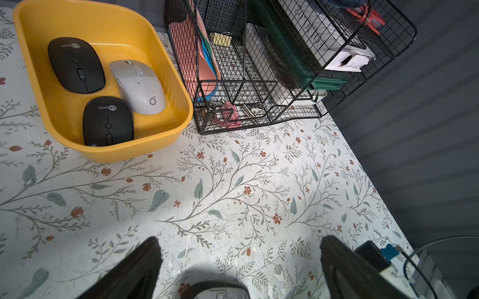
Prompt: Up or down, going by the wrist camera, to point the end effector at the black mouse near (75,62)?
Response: Up

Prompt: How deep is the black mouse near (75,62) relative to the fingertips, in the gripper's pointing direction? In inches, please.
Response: 8.3 inches

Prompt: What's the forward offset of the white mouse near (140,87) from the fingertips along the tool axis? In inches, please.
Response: 8.4 inches

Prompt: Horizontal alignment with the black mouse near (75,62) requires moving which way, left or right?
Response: Left

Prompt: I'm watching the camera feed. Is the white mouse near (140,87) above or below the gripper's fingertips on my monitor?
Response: Above

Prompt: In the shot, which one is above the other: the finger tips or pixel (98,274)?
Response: The finger tips

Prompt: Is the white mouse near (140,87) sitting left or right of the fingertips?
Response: Left

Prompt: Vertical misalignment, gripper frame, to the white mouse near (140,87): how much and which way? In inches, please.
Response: Up: 2.0 inches

